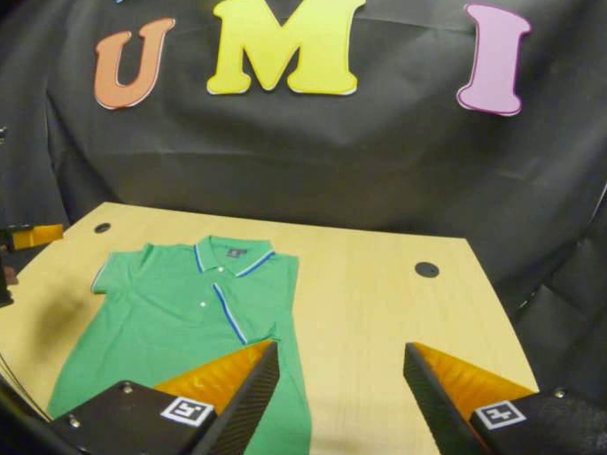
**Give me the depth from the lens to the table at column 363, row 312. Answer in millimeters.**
446 mm.

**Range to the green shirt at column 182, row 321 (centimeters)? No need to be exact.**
42 cm.

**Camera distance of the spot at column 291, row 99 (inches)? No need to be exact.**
22 in.

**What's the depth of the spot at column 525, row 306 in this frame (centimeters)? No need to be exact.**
71 cm.

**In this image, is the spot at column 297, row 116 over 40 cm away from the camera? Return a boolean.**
True

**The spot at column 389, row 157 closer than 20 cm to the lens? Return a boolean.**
False

